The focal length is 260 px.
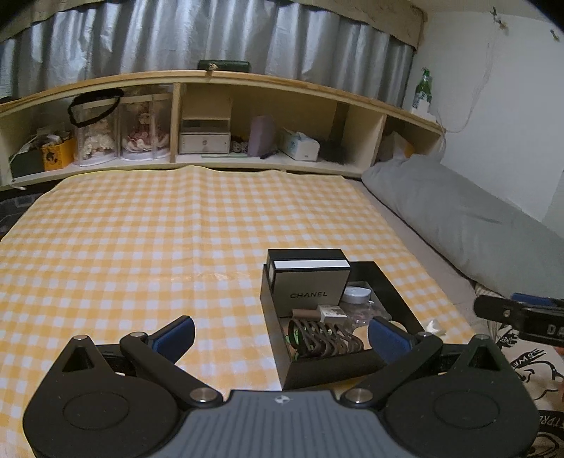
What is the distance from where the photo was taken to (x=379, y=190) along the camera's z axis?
78.1cm

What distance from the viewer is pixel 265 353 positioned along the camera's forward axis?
32.6cm

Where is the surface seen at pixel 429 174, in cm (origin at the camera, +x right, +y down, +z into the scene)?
(48.7, -27.0, 73.6)

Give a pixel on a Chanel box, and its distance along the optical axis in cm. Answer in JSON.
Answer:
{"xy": [308, 287], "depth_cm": 35.5}

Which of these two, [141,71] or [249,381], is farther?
[141,71]

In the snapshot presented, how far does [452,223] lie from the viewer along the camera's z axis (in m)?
0.580

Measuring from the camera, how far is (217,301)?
0.388 meters

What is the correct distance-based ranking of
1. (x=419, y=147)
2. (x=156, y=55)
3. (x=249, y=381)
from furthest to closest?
(x=419, y=147) > (x=156, y=55) > (x=249, y=381)

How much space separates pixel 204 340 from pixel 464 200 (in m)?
0.743

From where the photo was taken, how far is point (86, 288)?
0.333 metres

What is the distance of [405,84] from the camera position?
38.83 inches

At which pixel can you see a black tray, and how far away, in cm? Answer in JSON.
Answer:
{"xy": [384, 282], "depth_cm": 39.4}

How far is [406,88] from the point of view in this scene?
0.999 m

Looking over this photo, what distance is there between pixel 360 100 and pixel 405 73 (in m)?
0.577

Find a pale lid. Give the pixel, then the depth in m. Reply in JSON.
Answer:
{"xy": [357, 295], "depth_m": 0.399}

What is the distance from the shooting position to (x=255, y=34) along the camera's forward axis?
72.4 centimetres

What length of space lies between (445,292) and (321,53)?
0.992 metres

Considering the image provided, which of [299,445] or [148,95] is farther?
[148,95]

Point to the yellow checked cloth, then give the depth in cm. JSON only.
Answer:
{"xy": [141, 247], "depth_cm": 43.6}

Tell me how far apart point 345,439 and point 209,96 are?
908 mm

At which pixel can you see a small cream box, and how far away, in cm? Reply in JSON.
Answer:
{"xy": [331, 312], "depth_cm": 36.9}

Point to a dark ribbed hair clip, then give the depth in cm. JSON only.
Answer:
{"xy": [323, 338], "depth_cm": 28.4}

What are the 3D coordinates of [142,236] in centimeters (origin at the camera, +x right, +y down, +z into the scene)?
(-26.8, -3.8, 45.6)
